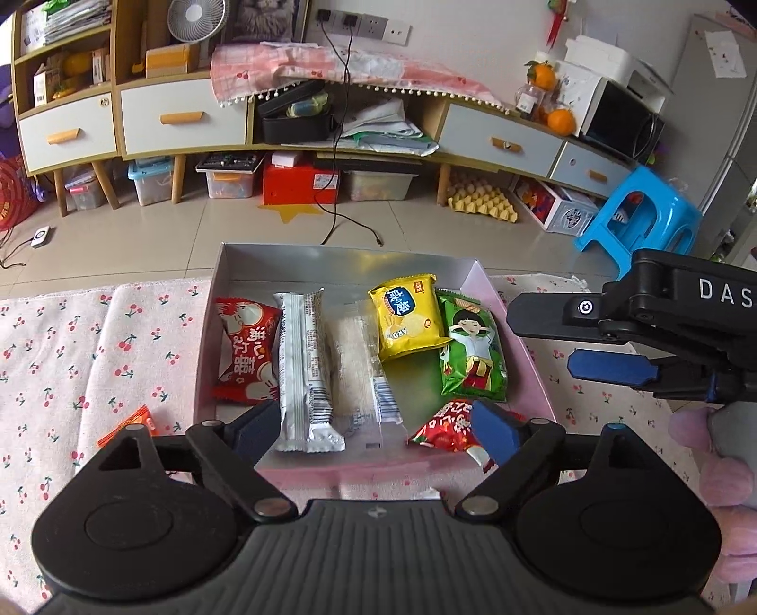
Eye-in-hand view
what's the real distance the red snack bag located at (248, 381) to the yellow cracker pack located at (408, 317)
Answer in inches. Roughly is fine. It's about 5 inches.
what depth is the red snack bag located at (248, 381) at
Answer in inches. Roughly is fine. About 9 inches.
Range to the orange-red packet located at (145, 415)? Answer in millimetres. Its depth is about 204 millimetres.
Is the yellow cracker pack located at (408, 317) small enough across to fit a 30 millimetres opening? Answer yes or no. No.
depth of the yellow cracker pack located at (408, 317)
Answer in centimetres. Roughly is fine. Approximately 29 centimetres.
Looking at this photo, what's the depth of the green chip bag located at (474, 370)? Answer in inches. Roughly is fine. I'd say 10 inches.
